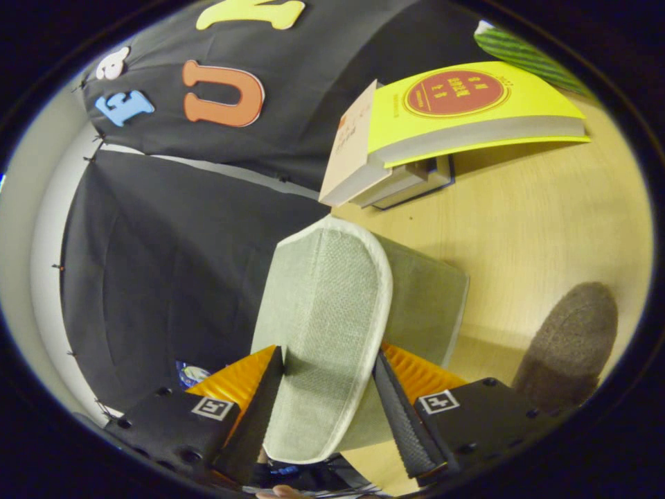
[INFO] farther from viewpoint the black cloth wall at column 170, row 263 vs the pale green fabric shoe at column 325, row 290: The black cloth wall
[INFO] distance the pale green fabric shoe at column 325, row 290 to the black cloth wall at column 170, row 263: 117 cm
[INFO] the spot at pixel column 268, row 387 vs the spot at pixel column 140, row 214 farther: The spot at pixel column 140, row 214
